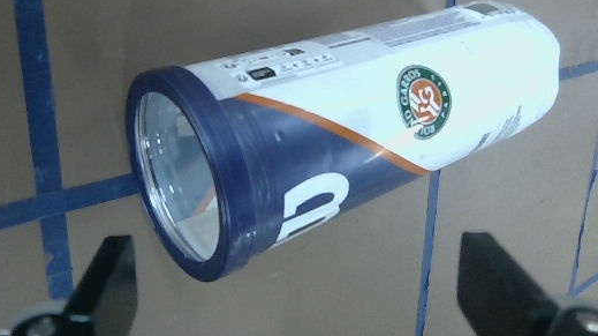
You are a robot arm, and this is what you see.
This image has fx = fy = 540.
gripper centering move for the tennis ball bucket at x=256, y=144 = 0.012 metres left / 0.025 metres up.
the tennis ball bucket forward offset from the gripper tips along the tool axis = 0.018 metres.
